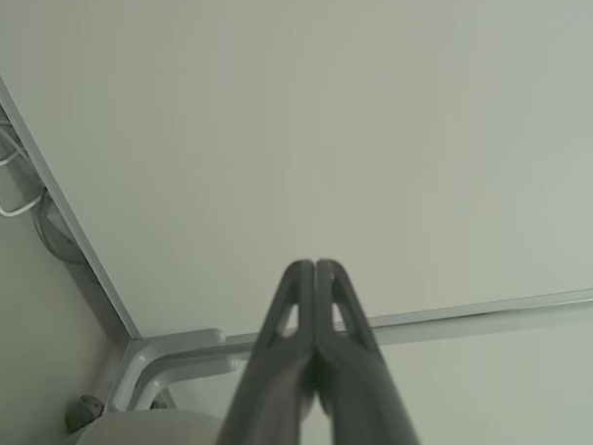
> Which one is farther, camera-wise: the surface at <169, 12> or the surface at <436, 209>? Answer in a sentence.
Comparing the surface at <169, 12> with the surface at <436, 209>, the object at greater depth is the surface at <436, 209>.
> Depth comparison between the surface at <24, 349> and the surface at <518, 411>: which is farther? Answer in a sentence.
Of the surface at <24, 349> and the surface at <518, 411>, the camera is farther from the surface at <518, 411>.
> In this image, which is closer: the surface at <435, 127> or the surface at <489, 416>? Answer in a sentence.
Of the surface at <435, 127> and the surface at <489, 416>, the shallower in depth is the surface at <435, 127>.
